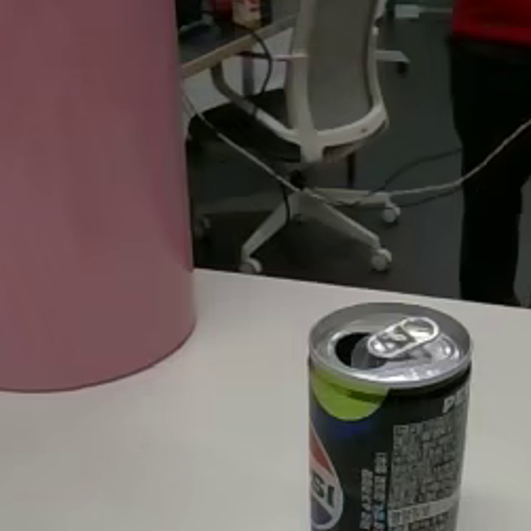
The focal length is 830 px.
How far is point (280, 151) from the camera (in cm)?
236.4
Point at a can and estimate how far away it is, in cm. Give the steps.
Position in the image: (388, 464)
Endpoints: (309, 463), (462, 463)
Size in pixels = 462 - 309 = 153 px
Real size ≈ 5.0 cm
Depth = focal length × real size / size in pixels = 830 × 5.0 / 153 = 27.1 cm
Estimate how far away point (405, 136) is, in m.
3.814
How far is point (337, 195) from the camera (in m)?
2.786
